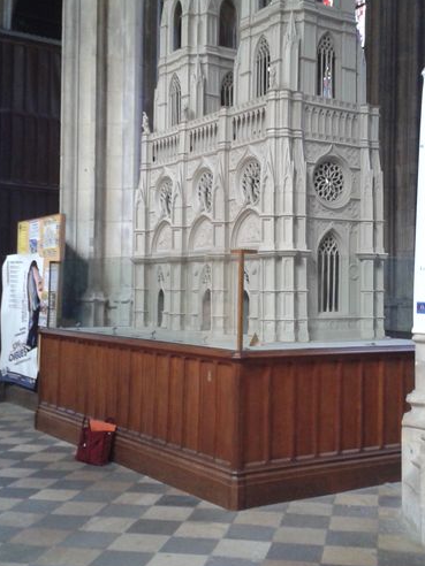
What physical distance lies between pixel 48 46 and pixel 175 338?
484 inches

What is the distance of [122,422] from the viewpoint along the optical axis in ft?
23.8

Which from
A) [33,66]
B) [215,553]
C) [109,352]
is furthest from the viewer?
[33,66]

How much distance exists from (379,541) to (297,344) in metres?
2.66

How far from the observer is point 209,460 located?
5952mm

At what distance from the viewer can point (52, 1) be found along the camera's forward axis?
23.7 metres

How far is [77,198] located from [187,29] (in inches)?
120

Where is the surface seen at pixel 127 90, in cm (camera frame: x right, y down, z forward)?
(-128, -290, 1147)

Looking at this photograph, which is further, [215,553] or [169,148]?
[169,148]

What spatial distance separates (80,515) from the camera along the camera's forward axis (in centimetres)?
542

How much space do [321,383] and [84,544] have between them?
7.46 feet

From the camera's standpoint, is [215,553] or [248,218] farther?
[248,218]

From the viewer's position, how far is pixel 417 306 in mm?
5113

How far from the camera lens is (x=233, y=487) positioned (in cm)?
560

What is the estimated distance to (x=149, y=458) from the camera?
661 centimetres

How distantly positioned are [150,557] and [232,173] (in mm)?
5081

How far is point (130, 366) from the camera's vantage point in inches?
286

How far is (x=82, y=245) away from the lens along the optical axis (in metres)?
11.4

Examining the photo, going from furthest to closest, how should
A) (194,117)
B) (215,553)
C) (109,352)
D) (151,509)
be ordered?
(194,117)
(109,352)
(151,509)
(215,553)

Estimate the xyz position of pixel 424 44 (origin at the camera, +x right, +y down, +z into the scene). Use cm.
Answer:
(504, -569, 1787)

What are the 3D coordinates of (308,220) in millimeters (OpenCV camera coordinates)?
(1011, -664, 8026)

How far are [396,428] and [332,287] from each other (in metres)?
2.20

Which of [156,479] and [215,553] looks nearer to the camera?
[215,553]
